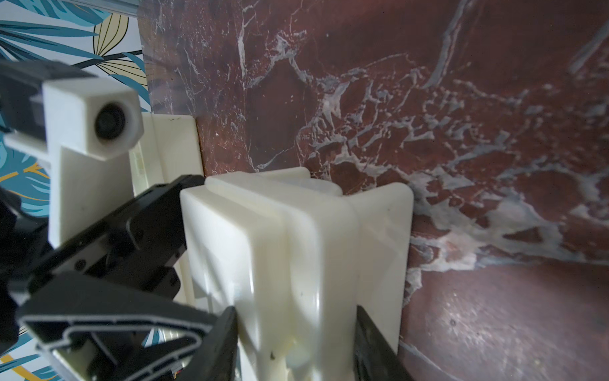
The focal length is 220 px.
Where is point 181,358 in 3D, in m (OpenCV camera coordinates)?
(-0.059, 0.075, 0.104)

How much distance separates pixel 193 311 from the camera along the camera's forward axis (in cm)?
9.7

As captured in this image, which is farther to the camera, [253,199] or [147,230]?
[147,230]

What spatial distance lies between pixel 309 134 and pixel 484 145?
0.332ft

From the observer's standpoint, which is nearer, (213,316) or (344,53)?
(213,316)

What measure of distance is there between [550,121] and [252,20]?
20.3 cm

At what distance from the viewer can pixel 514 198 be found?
0.301 ft

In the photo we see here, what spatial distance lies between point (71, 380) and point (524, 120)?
0.216 metres

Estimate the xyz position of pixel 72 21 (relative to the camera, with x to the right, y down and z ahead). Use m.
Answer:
(-0.508, -0.344, 0.461)

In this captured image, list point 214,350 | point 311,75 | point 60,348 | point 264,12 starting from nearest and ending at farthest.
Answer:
point 214,350
point 60,348
point 311,75
point 264,12

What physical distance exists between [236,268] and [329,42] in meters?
0.132

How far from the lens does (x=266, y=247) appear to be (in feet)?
0.242

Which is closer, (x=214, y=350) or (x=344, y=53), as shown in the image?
(x=214, y=350)

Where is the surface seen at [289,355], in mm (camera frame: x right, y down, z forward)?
(-6, 58, 84)

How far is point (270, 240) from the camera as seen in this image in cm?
7.4

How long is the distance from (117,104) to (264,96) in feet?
0.367

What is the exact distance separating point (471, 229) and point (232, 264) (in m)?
0.104

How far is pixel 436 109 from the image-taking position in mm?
105

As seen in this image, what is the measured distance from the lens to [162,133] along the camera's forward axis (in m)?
0.293

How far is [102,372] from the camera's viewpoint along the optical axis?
104 millimetres

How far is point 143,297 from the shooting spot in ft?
0.314

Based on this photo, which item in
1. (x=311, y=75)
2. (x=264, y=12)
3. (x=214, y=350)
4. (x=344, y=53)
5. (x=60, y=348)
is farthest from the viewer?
(x=264, y=12)

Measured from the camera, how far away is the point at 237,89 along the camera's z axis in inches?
8.91
